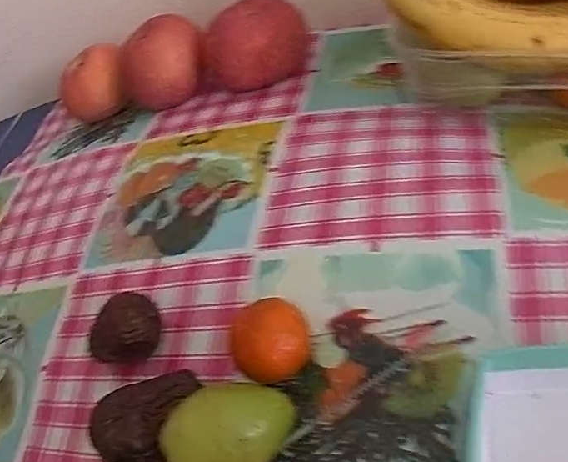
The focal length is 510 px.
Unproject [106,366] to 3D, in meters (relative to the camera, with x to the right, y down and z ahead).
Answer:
(-0.091, 0.062, 0.241)

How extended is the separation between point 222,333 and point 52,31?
0.39m

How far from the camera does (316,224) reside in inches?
9.90

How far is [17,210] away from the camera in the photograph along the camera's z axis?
1.202 feet

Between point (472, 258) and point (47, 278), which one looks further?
point (47, 278)

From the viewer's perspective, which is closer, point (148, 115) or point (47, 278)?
point (47, 278)

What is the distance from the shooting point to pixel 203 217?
0.926 ft

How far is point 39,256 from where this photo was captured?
317 mm

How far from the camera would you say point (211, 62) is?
0.35 m

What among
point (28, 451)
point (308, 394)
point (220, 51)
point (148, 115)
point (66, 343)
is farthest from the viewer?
point (148, 115)

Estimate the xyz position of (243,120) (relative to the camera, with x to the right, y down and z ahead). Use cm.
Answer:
(-2.9, -7.6, 34.4)

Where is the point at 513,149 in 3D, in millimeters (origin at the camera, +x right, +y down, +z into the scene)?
(118, -48, 251)

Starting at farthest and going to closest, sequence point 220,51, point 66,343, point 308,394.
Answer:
point 220,51 > point 66,343 > point 308,394

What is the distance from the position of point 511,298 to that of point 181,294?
0.16m

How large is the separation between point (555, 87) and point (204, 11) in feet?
0.99

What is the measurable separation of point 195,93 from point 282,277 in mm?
215

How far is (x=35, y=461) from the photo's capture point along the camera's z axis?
0.22 metres

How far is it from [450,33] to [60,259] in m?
0.26

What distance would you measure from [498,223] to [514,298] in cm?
3.9

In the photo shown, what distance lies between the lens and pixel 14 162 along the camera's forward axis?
1.414ft

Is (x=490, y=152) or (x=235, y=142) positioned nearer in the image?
(x=490, y=152)

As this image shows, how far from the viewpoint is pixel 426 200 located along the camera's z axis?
0.24 m

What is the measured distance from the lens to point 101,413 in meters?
0.19
